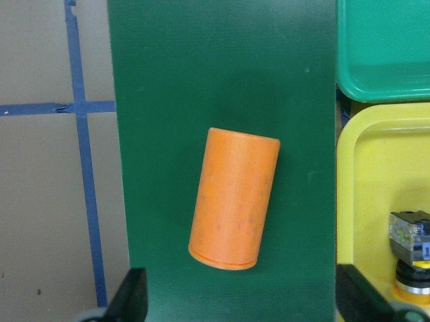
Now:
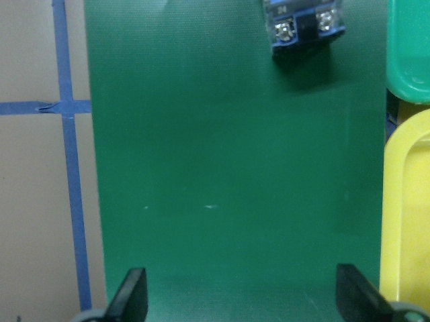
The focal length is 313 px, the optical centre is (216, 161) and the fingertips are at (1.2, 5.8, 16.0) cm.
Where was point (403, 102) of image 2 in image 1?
[353, 101]
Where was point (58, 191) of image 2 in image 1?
[73, 180]
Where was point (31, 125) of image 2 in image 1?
[48, 123]
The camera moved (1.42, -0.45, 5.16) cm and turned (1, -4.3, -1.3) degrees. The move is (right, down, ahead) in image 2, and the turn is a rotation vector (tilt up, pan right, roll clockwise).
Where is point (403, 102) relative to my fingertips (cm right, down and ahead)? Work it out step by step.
Match in image 1: (353, 101)
Lens distortion: small
Without the rotation = (353, 101) rotated by (-1, 4.3, 1.3) degrees = (383, 108)
Disparity in x = 383 - 403 = -20 px
Pixels from centre = 383 - 216 = 167 px
Depth = (focal length * move right - pixels from centre * move ahead) / disparity = (313 * 1.42 - 167 * 5.16) / (-20) = (444.46 - 861.72) / (-20) = -417.26 / (-20) = 20.9 cm
Right of the camera = (x - centre x) * depth / focal length = (403 - 216) * 20.9 / 313 = 12.5 cm
Down from the camera = (y - centre y) * depth / focal length = (102 - 161) * 20.9 / 313 = -3.9 cm
Offset = (right, down, depth) - fingertips = (12.5, -3.9, 20.9) - (1.2, 5.8, 16.0) = (11.3, -9.7, 4.9) cm
Between the fingers? no
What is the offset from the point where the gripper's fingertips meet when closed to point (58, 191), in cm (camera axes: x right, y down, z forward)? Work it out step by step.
Match in image 1: (73, 180)
Lens distortion: small
Without the rotation = (73, 180) rotated by (-1, 4.3, 1.3) degrees = (100, 182)
Disparity in x = 100 - 58 = 42 px
Pixels from centre = 100 - 216 = -116 px
Depth = (focal length * move right - pixels from centre * move ahead) / disparity = (313 * 1.42 - (-116) * 5.16) / 42 = (444.46 - (-598.56)) / 42 = 1043.02 / 42 = 24.8 cm
Right of the camera = (x - centre x) * depth / focal length = (58 - 216) * 24.8 / 313 = -12.5 cm
Down from the camera = (y - centre y) * depth / focal length = (191 - 161) * 24.8 / 313 = 2.4 cm
Offset = (right, down, depth) - fingertips = (-12.5, 2.4, 24.8) - (1.2, 5.8, 16.0) = (-13.7, -3.4, 8.8) cm
Between the fingers? no
